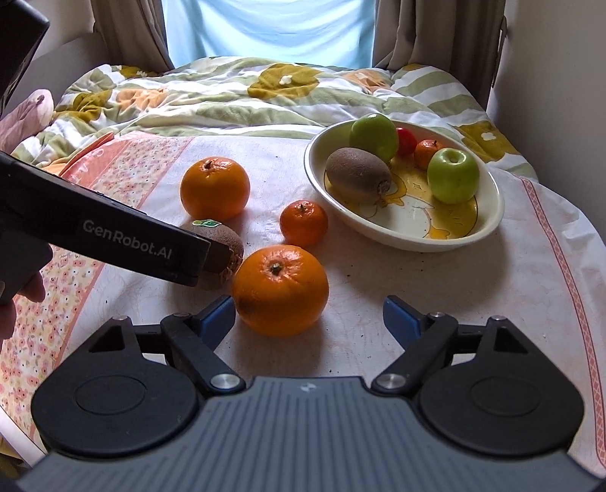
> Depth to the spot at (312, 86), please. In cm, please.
~80.6 centimeters
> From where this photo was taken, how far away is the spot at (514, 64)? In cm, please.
~80.3 centimeters
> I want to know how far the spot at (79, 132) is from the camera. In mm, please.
~731 millimeters
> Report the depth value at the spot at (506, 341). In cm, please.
~7.2 centimeters
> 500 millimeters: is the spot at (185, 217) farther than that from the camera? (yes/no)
no
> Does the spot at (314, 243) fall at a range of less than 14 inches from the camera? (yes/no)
yes
